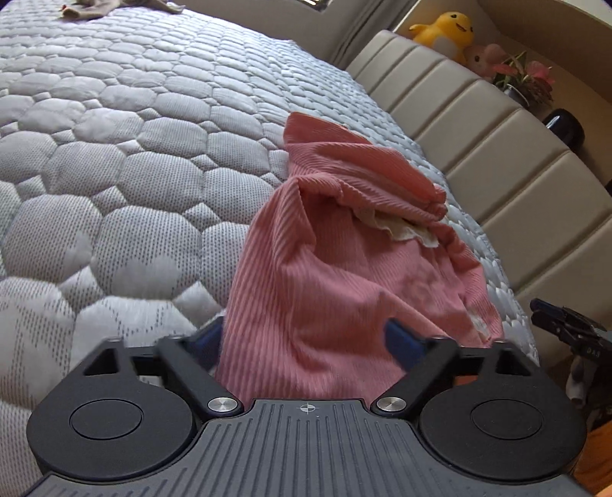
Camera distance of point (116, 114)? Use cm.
Measured from the camera, point (116, 114) is 21.8 cm away.
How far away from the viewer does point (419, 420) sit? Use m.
Point (419, 420) has a depth from the camera of 0.055 m.
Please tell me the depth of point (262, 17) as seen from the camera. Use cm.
Seen from the camera, point (262, 17) lies at a depth of 146.6 cm.
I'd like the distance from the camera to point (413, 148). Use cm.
The camera sees point (413, 148) at a depth of 73.7 cm.
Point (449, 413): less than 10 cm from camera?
Yep.
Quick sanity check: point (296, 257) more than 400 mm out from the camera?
Nope.
